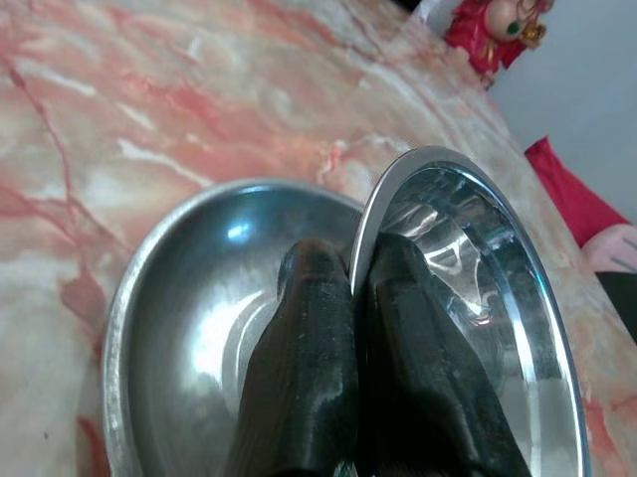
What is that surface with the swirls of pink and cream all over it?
A marble-patterned tabletop
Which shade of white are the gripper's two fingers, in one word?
Black
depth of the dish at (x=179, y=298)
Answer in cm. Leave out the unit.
15.9
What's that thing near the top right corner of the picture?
A small red figurine
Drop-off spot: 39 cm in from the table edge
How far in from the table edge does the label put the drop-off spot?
39 cm
